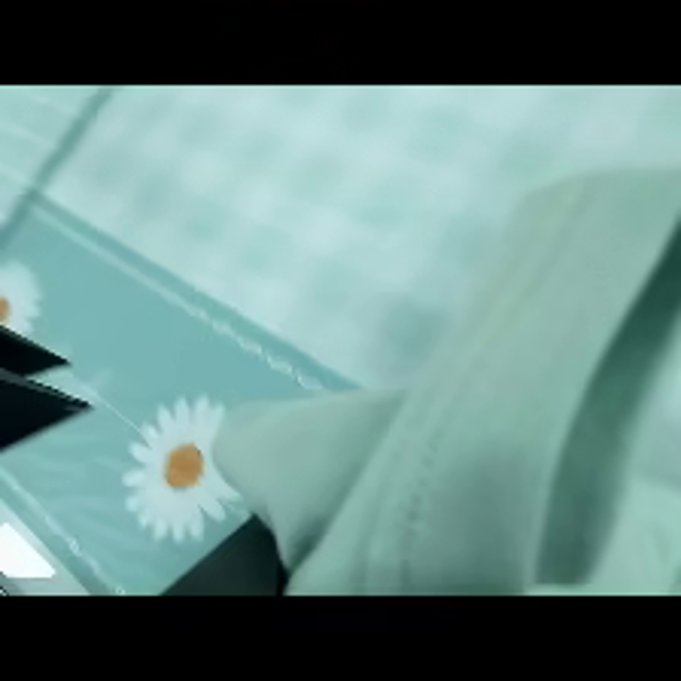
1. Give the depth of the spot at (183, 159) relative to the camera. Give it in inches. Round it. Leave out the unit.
26
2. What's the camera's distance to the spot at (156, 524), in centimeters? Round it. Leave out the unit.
56
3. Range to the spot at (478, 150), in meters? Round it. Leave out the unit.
0.53
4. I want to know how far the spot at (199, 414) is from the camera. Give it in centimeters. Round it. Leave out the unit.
58
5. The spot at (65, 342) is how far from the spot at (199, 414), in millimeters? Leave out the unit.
189
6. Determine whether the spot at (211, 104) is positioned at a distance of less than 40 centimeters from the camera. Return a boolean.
False
